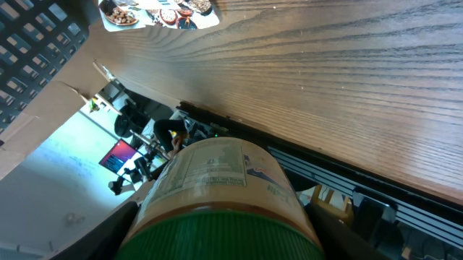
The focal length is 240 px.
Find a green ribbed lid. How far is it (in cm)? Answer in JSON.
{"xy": [206, 235], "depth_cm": 5.8}
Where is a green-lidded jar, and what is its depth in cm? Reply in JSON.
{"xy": [221, 212], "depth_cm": 6.3}
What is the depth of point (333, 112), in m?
0.225
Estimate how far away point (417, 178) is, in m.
0.224
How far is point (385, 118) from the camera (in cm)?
18.8
